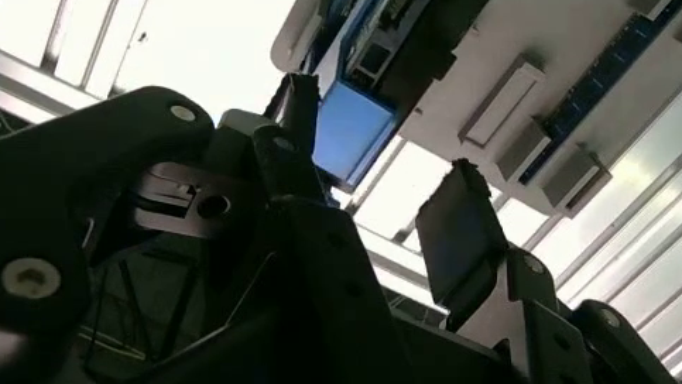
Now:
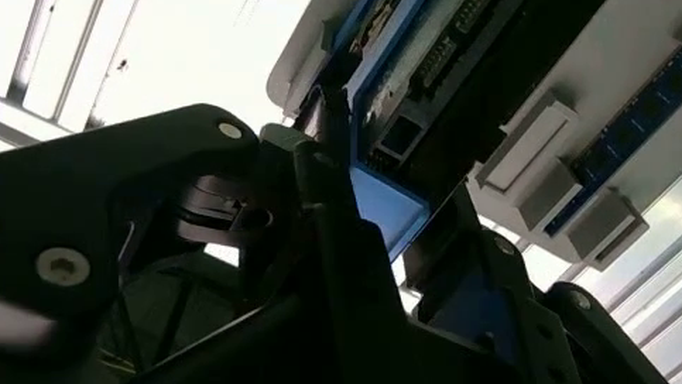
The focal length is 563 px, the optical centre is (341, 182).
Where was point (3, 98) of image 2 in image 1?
[37, 67]
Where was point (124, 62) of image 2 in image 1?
[144, 35]
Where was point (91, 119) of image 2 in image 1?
[114, 87]
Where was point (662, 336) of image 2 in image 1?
[633, 286]
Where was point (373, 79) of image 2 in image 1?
[355, 27]
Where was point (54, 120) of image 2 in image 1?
[82, 87]
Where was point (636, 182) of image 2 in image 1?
[602, 139]
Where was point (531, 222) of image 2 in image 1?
[507, 173]
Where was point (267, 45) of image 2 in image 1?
[270, 17]
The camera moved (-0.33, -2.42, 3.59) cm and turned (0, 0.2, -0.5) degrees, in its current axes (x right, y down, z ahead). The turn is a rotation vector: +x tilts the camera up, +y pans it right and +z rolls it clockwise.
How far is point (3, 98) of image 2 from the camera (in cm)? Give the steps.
In image 1: (37, 67)
Lens distortion: small
Without the rotation = (37, 67) rotated by (0, -0.2, 0.5) degrees = (35, 64)
Shift in y = 64 − 98 = -34 px
Pixels from centre = 64 − 182 = -118 px
Depth = (focal length × move down − pixels from centre × move ahead) ÷ shift = (563 × (-2.42) − (-118) × 3.59) ÷ (-34) = (-1362.46 − (-423.62)) ÷ (-34) = -938.84 ÷ (-34) = 27.6 cm
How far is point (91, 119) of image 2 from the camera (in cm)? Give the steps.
In image 1: (114, 87)
Lens distortion: small
Without the rotation = (114, 87) rotated by (0, -0.2, 0.5) degrees = (113, 85)
Shift in y = 85 − 119 = -34 px
Pixels from centre = 85 − 182 = -97 px
Depth = (focal length × move down − pixels from centre × move ahead) ÷ shift = (563 × (-2.42) − (-97) × 3.59) ÷ (-34) = (-1362.46 − (-348.23)) ÷ (-34) = -1014.23 ÷ (-34) = 29.8 cm
